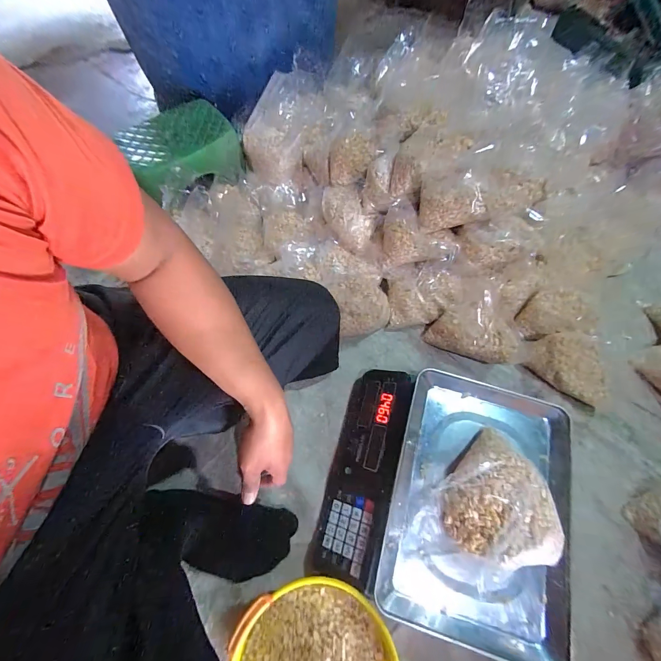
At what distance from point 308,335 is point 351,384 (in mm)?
171

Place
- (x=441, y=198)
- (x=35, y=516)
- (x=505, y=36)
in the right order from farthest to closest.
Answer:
(x=505, y=36) > (x=441, y=198) > (x=35, y=516)

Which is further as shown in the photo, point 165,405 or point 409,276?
point 409,276

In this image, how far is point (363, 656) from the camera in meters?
0.410

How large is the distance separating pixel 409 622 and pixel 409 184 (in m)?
0.666

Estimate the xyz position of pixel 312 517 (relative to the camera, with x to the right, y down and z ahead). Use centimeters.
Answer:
(-2.9, 30.3, 51.6)

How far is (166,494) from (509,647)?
505mm

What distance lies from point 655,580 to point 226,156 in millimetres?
1110

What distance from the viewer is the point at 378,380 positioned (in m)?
0.564

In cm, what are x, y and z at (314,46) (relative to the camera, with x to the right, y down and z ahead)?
(-3.9, -68.5, 76.9)

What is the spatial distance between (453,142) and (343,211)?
0.785 feet

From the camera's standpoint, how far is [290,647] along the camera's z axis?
0.400 m

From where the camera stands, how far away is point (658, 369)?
617 millimetres

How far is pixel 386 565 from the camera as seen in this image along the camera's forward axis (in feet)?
1.353

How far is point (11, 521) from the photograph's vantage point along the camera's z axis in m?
0.181

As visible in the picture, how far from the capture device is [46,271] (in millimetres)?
202

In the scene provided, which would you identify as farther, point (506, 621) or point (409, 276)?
point (409, 276)

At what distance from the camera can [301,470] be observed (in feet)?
1.799

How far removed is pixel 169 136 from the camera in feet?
2.325

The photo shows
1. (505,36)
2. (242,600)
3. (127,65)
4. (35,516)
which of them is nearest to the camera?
(35,516)

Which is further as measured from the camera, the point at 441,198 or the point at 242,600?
the point at 441,198

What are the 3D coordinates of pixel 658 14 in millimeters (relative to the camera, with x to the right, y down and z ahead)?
(1209, -1166, 1176)

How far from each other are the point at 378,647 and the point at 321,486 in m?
0.209
